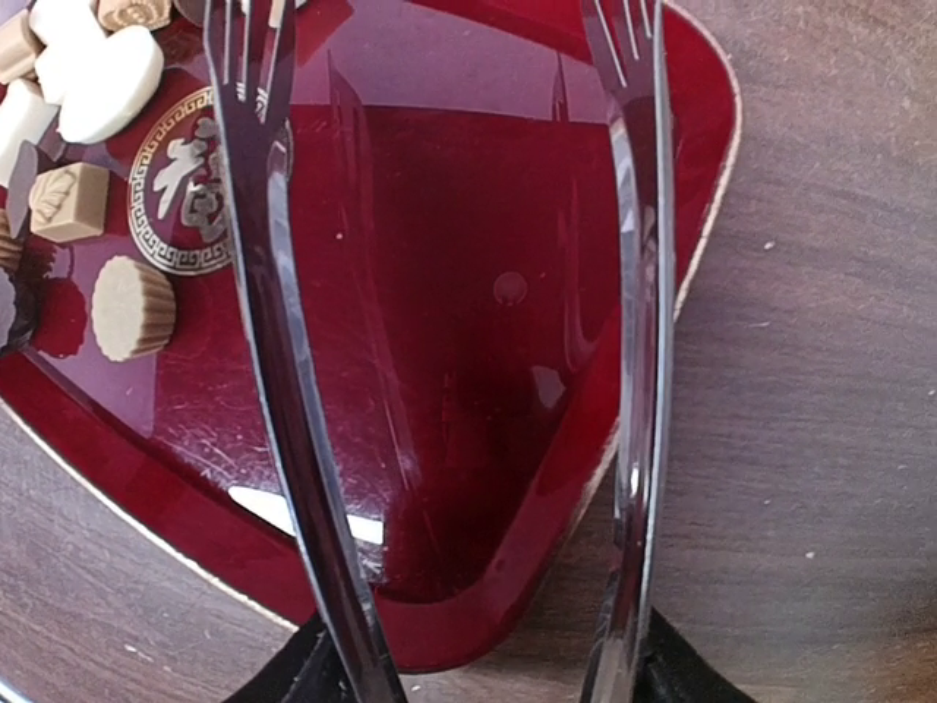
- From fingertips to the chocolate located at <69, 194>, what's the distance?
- Approximately 152 millimeters.
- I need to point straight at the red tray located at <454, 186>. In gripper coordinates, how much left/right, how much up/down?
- Left by 7 millimeters / up by 77 millimeters.
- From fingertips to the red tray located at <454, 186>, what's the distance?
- Approximately 94 millimeters.
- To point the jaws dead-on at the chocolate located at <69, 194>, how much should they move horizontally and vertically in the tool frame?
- Left by 116 millimeters / up by 85 millimeters.
